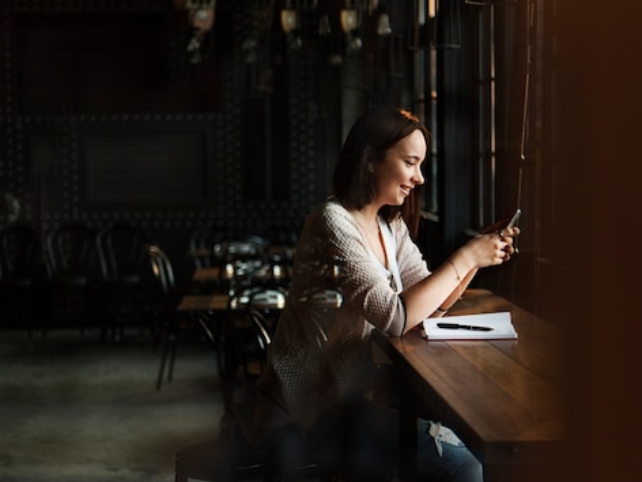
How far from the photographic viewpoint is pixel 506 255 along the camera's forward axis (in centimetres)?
169

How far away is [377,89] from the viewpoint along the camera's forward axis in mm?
7257

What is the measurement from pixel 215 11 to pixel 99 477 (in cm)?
643

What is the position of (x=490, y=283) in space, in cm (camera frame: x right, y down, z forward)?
(28, 7, 204)

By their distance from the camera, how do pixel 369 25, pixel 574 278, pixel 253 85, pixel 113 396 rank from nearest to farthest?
pixel 574 278 → pixel 369 25 → pixel 113 396 → pixel 253 85

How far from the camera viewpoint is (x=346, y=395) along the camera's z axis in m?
2.76

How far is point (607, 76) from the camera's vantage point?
2.17ft

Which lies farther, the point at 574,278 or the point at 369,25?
the point at 369,25

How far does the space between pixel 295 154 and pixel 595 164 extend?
11.0 metres

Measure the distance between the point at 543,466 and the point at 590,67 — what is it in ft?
0.73

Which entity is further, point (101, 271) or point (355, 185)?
point (101, 271)

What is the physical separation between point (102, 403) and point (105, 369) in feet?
4.63

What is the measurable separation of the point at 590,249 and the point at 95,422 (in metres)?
6.76

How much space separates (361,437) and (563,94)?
215cm

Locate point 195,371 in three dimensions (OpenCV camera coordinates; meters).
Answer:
(-0.92, 0.95, 9.00)

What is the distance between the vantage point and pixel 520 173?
1261 millimetres

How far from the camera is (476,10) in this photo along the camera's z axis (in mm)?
2278

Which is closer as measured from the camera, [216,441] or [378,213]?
[378,213]

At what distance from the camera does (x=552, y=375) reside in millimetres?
700

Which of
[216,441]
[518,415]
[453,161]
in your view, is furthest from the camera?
[453,161]

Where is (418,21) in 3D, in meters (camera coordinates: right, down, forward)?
(0.30, -0.69, 3.85)

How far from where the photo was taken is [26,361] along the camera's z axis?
31.6ft

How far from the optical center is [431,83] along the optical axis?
6236 millimetres
